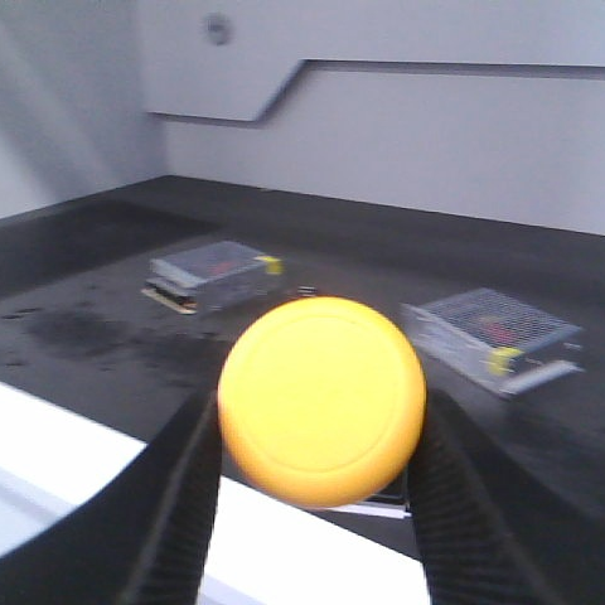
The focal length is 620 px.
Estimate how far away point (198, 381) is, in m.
0.544
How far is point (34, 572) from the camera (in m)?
0.063
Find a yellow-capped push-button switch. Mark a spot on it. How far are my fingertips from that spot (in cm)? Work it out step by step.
Where the fingertips would meet: pixel (316, 437), depth ~ 12.0 cm
Yellow-capped push-button switch: pixel (324, 393), depth ~ 11.2 cm
Forward = object depth - fingertip depth = 11.2 - 12.0 = -0.8 cm
Right of the fingertips ~ 0.1 cm
Down from the fingertips ~ -1.0 cm
Straight-line distance = sqrt(forward**2 + right**2 + down**2) = sqrt((-0.8)**2 + 0.1**2 + (-1.0)**2) = 1.3 cm
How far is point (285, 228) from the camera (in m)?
0.966
